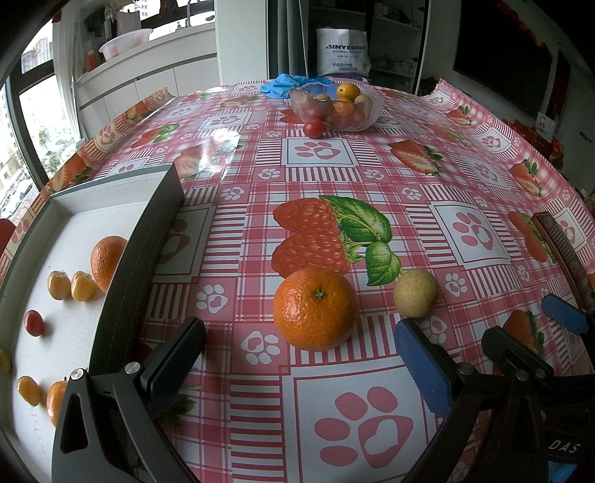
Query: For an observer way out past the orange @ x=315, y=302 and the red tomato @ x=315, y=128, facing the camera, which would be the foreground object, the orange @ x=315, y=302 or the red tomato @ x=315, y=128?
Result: the red tomato
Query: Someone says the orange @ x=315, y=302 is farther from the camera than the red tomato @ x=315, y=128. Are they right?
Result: no
